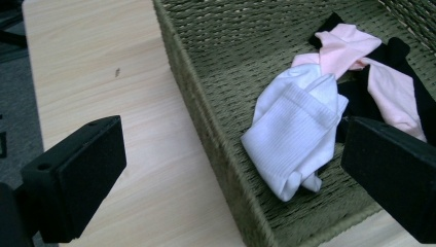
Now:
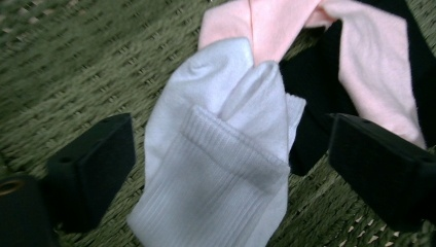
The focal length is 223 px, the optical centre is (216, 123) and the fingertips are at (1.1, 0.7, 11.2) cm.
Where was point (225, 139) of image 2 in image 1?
[308, 97]
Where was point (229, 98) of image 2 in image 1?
[309, 86]
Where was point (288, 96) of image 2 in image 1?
[339, 94]
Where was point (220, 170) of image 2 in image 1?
[302, 112]
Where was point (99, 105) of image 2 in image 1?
[234, 85]
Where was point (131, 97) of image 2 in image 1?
[250, 85]
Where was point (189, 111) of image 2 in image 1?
[289, 85]
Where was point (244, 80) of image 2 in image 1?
[316, 80]
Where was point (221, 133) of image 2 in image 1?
[306, 94]
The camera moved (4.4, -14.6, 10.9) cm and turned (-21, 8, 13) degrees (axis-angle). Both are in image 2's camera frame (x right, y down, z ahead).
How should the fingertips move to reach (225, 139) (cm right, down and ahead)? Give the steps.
Same point in image 1: (308, 97)
Lens distortion: small
Without the rotation = (308, 97) rotated by (21, -8, -13) degrees = (264, -9)
Parallax in y = -9 - 139 = -148 px
Pixels from centre = -9 - 123 = -132 px
Depth = (focal length * move down - pixels from centre * move ahead) / parallax = (223 * (-14.6) - (-132) * 10.9) / (-148) = (-3255.8 - (-1438.8)) / (-148) = -1817 / (-148) = 12.3 cm
Right of the camera = (x - centre x) * depth / focal length = (225 - 216) * 12.3 / 223 = 0.5 cm
Down from the camera = (y - centre y) * depth / focal length = (139 - 123) * 12.3 / 223 = 0.9 cm
From the fingertips = (right, down, depth) - fingertips = (0.5, 0.9, 12.3) - (1.1, 0.7, 11.2) = (-0.6, 0.2, 1.1) cm
Is that point where the fingertips would close? maybe
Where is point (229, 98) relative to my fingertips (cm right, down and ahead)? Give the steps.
Same point in image 1: (309, 86)
Lens distortion: small
Without the rotation = (309, 86) rotated by (21, -8, -13) degrees = (264, -23)
Parallax in y = -23 - 98 = -121 px
Pixels from centre = -23 - 123 = -146 px
Depth = (focal length * move down - pixels from centre * move ahead) / parallax = (223 * (-14.6) - (-146) * 10.9) / (-121) = (-3255.8 - (-1591.4)) / (-121) = -1664.4 / (-121) = 13.8 cm
Right of the camera = (x - centre x) * depth / focal length = (229 - 216) * 13.8 / 223 = 0.8 cm
Down from the camera = (y - centre y) * depth / focal length = (98 - 123) * 13.8 / 223 = -1.5 cm
From the fingertips = (right, down, depth) - fingertips = (0.8, -1.5, 13.8) - (1.1, 0.7, 11.2) = (-0.3, -2.2, 2.6) cm
Is that point where the fingertips would close? no
